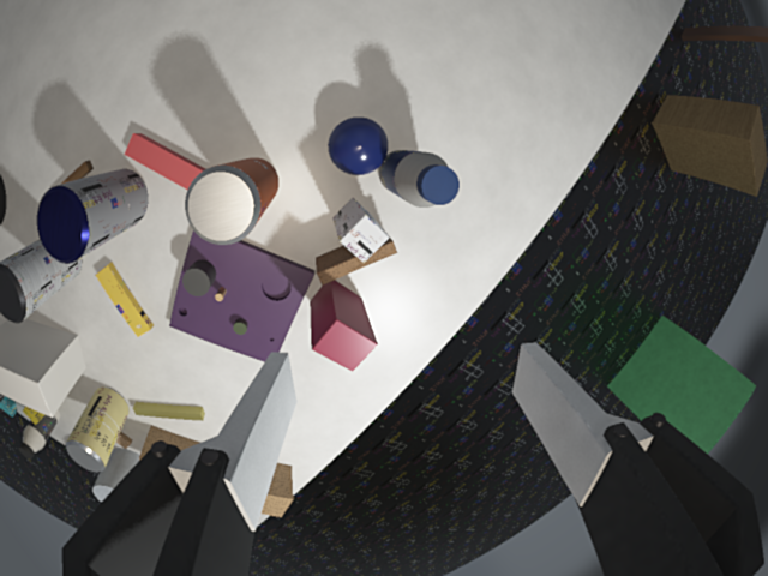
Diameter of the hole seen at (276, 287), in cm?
3.3
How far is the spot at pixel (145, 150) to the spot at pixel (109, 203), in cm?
7.7
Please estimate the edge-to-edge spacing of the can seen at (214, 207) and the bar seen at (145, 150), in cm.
0.5
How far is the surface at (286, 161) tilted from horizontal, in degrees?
0
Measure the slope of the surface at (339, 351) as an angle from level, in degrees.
0
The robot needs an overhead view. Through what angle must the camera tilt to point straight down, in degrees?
28
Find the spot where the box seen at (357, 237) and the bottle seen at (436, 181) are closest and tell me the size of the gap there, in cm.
3.1
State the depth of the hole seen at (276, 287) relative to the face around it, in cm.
0.7
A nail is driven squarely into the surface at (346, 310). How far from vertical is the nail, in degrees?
90
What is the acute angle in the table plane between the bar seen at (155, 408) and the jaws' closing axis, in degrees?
6
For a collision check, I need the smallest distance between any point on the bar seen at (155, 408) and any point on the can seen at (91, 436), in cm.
1.6
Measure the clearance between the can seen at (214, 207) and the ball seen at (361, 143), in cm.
5.4
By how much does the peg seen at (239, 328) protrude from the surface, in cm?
1.0
